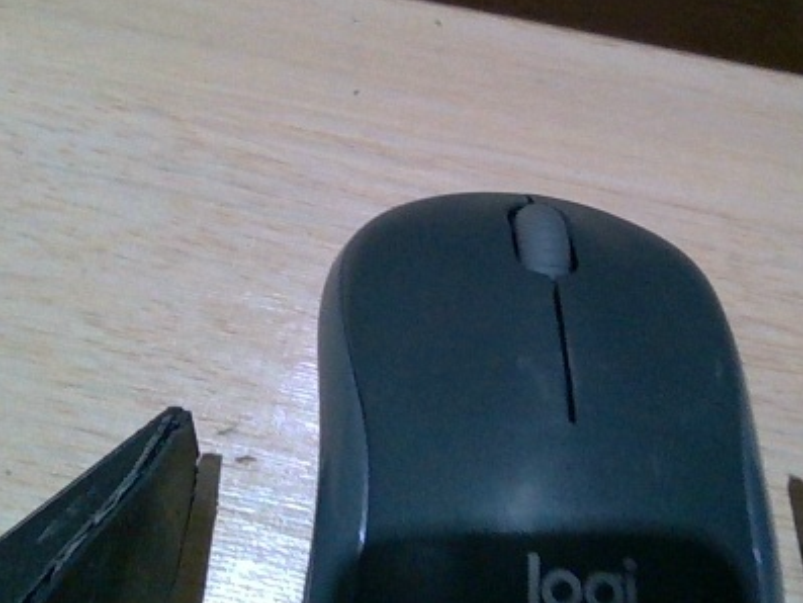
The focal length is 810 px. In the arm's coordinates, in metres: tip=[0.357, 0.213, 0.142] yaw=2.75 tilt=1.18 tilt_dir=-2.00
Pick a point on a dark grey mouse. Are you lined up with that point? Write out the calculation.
Dark grey mouse: pixel (543, 454)
Spot straight below the gripper: (515, 441)
Error right in the picture ≈ 0.001 m
Error up in the picture ≈ -0.007 m
Picture right, in the arm's axes = (cos(yaw), sin(yaw)) = (cos(2.75), sin(2.75)) = (-0.924, 0.382)
Picture up, in the arm's axes = (-sin(yaw), cos(yaw)) = (-0.382, -0.924)
Move = error right × picture right + error up × picture up = 0.001 × (-0.924, 0.382) + (-0.007) × (-0.382, -0.924) = (0.002, 0.007) m
Goal = tip + move = (0.357, 0.213) + (0.002, 0.007) = (0.359, 0.220) m
Length of the move = √(0.002² + 0.007²) = 0.007 m
Lined up (within 0.02 m)? 0.007 < 0.02, so yes
